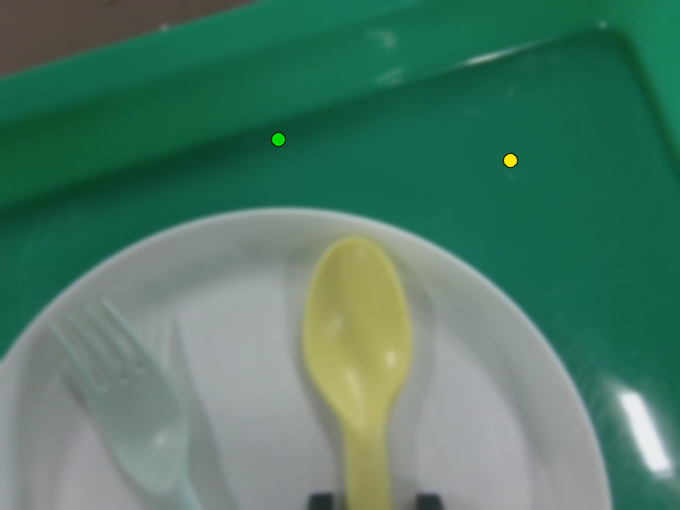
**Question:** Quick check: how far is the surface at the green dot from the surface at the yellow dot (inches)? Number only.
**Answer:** 3.2

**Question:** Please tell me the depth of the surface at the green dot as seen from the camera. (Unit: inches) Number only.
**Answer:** 6.7

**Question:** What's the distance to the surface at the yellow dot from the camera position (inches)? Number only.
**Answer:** 6.8

